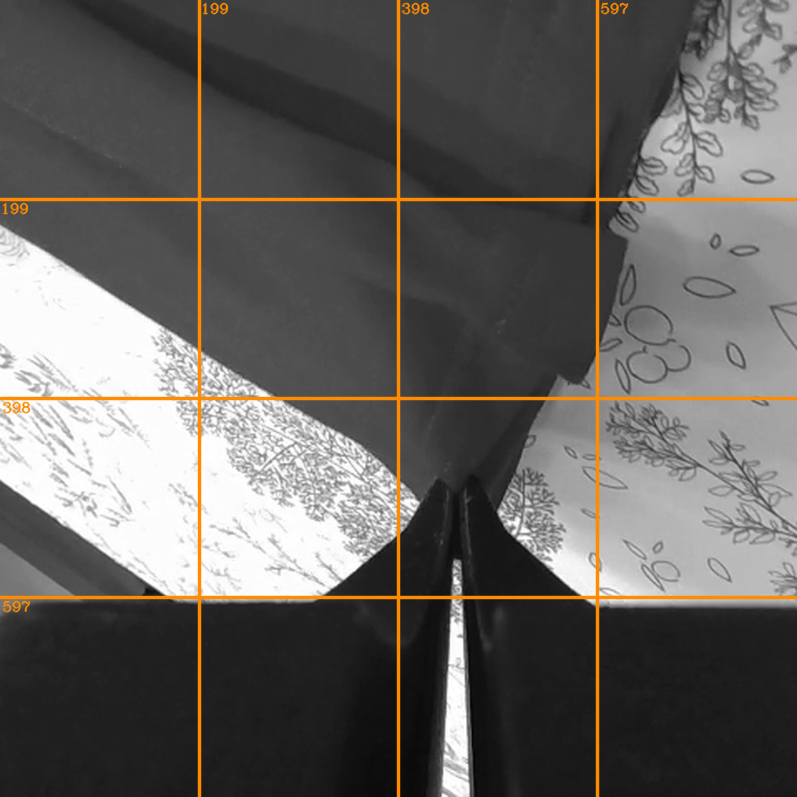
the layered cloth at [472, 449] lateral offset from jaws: 0.3 centimeters right
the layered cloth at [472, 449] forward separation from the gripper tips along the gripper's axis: 0.8 centimeters
